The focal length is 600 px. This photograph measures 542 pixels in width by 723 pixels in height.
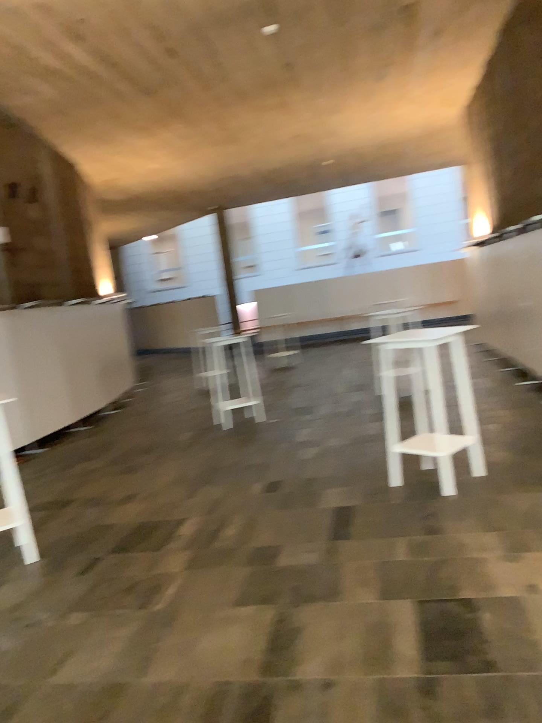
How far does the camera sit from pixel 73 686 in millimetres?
2697

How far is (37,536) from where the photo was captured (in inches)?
184

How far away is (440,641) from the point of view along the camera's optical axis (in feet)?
8.60

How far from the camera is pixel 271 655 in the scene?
8.86 feet

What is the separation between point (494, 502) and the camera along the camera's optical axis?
4078 millimetres

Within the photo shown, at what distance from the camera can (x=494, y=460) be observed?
494 centimetres

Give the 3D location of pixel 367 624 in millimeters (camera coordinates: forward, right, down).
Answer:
(2836, 463, 1287)

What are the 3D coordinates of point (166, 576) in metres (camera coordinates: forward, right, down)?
(3.66, -0.63, 1.37)

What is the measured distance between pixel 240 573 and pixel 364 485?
5.13 feet

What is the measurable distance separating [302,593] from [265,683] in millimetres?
732

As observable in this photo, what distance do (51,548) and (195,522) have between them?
3.48ft

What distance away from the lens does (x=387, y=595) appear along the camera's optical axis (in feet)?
10.1

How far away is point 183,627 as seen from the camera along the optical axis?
3053mm

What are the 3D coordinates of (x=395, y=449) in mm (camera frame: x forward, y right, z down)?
(4793, 1009, 767)

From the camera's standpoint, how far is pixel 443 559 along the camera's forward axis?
337 cm
